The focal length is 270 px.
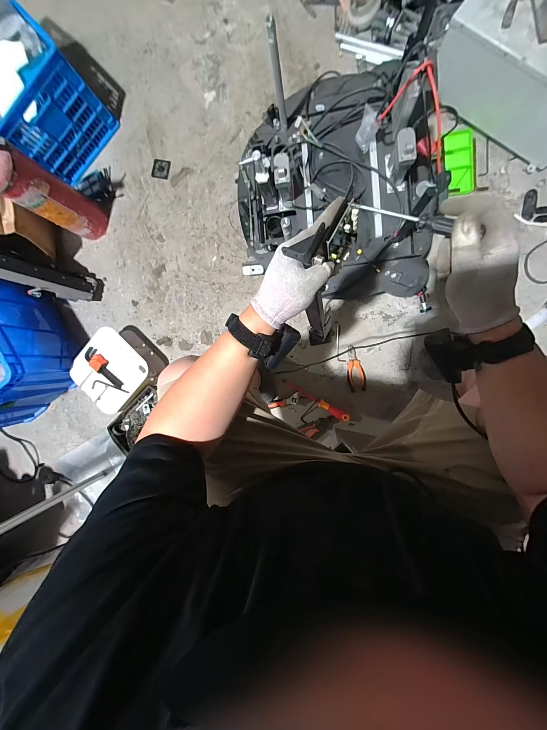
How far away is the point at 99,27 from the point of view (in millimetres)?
1024

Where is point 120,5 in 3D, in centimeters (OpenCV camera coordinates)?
(-57.2, -133.9, 101.2)

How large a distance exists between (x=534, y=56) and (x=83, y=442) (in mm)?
1750

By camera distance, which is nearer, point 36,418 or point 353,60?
point 353,60

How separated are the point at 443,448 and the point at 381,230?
22.52 inches

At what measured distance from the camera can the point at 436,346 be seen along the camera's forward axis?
0.348 m

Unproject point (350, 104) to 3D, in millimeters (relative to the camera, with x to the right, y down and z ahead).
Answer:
(201, -682, 712)

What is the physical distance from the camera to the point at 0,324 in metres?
0.848

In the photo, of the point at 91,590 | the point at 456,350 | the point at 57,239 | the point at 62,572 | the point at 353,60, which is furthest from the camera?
the point at 57,239

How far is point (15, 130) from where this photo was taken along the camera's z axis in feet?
2.757

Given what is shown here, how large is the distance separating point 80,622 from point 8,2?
149.0 centimetres

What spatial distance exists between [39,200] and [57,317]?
0.424 meters

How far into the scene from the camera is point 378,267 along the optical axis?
73.2cm

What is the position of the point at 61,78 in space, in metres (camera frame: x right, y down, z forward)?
(-0.643, -0.869, 0.823)

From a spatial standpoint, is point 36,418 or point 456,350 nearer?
point 456,350

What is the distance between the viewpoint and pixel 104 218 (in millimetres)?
1022

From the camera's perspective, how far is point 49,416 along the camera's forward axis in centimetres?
109.3

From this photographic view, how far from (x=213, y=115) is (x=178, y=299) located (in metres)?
0.657

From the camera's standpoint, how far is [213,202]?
38.27 inches

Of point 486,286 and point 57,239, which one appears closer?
point 486,286

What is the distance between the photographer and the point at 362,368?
90.1 centimetres

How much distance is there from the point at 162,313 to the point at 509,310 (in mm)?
995

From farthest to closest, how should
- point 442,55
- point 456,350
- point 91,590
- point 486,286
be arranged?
point 442,55 > point 456,350 > point 486,286 > point 91,590
